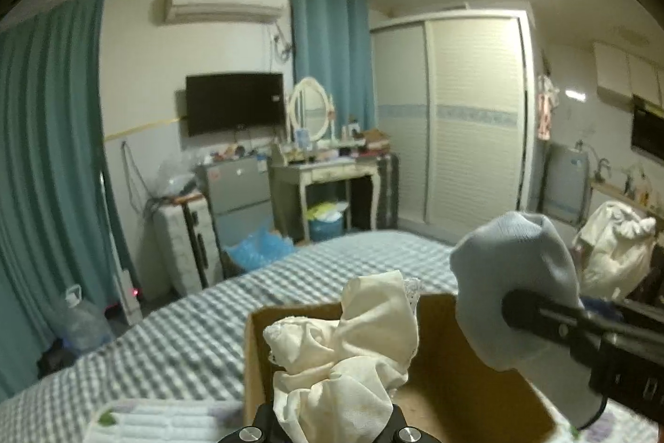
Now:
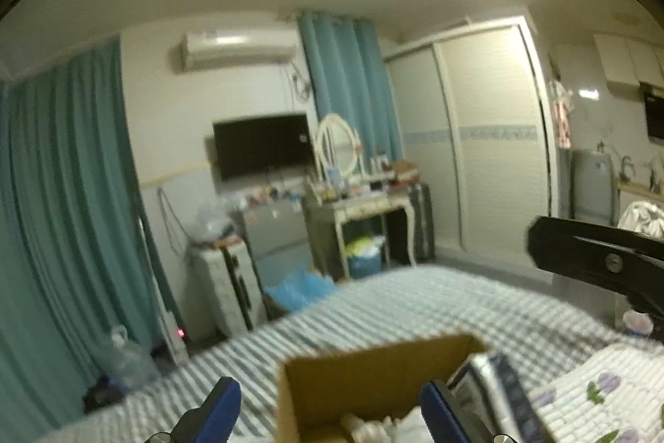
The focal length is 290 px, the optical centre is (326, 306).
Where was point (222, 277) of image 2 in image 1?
[180, 234]
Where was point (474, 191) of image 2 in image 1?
[444, 168]
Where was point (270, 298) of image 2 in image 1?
[227, 257]
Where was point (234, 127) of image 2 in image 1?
[206, 82]
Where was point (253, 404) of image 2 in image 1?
[214, 363]
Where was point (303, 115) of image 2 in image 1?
[280, 75]
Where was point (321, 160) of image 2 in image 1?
[291, 122]
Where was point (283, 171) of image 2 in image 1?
[251, 130]
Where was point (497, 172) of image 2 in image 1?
[471, 152]
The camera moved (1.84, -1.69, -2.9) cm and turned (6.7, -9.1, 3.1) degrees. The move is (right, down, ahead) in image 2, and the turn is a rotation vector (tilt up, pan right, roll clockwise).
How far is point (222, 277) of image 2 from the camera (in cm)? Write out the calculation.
Match in image 1: (180, 234)
Lens distortion: too large to triangulate
Depth ≈ 155.4 cm
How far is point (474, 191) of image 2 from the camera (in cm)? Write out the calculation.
Match in image 1: (444, 168)
Lens distortion: too large to triangulate
Depth ≈ 200.6 cm
